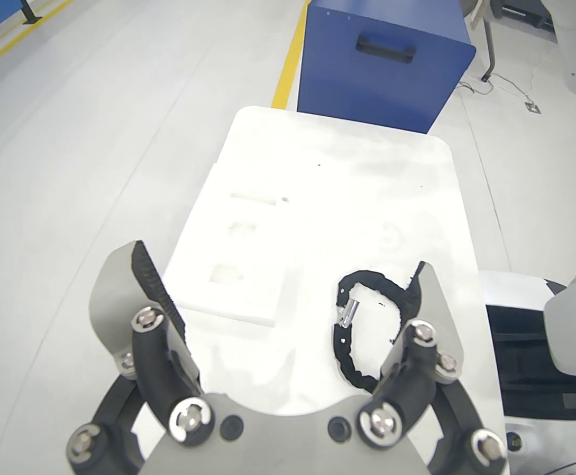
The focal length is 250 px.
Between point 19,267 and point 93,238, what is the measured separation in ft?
1.137

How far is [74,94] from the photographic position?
1669mm

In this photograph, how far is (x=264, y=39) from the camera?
2.143m

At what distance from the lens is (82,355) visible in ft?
3.007

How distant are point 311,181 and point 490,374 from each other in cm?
51.0

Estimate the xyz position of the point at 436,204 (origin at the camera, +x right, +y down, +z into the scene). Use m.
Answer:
(0.351, -0.079, 0.597)

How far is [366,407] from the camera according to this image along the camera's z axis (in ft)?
0.192

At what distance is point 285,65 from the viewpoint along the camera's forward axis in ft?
6.459

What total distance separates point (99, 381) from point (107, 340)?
1.148 metres

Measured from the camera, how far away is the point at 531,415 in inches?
24.55

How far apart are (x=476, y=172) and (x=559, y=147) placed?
933 mm

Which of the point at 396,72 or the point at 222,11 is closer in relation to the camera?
the point at 396,72

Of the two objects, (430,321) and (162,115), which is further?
(162,115)

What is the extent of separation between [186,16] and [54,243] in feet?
7.767

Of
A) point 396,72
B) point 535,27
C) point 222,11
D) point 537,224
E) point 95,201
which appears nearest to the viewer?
point 396,72

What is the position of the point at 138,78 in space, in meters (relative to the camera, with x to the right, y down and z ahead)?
(-1.060, -1.126, 1.779)

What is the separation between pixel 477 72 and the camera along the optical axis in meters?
2.201

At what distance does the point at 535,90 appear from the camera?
85.69 inches

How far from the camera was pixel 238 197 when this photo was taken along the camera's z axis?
52.6 centimetres

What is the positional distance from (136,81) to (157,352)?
2284 mm

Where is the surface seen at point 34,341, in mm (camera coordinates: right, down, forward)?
(-1020, 414, 923)

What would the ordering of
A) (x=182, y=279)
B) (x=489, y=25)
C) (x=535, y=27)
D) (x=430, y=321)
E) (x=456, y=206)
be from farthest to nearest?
(x=535, y=27)
(x=489, y=25)
(x=456, y=206)
(x=182, y=279)
(x=430, y=321)

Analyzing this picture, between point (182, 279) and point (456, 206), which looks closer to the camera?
point (182, 279)
